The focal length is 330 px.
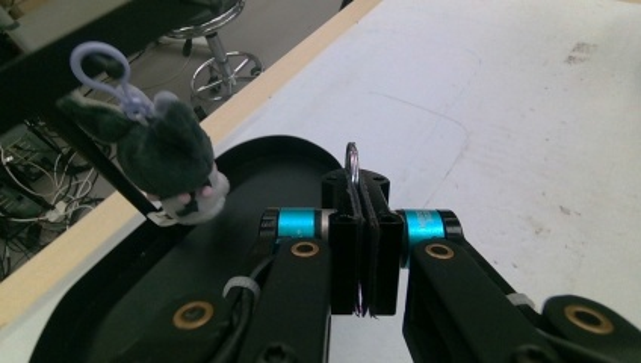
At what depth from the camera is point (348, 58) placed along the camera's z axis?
0.458m

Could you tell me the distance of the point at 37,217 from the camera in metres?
1.191

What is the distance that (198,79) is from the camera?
1547 millimetres

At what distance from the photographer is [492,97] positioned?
1.231 ft

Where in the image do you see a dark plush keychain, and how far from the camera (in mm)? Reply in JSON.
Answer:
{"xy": [162, 155], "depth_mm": 210}

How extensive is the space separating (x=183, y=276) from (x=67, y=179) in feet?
4.474

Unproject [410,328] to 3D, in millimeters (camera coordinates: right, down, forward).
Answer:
(20, 33, 74)

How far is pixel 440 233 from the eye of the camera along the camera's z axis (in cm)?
8.2

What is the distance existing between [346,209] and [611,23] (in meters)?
0.544

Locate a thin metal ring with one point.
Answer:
(351,162)

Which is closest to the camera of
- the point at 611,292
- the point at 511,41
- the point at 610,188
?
the point at 611,292

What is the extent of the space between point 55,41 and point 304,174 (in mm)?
221

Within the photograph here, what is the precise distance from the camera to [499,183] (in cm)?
30.7

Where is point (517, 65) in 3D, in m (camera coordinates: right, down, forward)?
(0.243, -0.143, 0.402)

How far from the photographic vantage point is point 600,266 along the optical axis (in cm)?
25.2

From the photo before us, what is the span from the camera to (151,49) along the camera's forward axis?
1.871 meters

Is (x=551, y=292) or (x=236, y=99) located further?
(x=236, y=99)

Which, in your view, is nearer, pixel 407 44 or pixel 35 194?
pixel 407 44

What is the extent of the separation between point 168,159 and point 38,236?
131.8cm
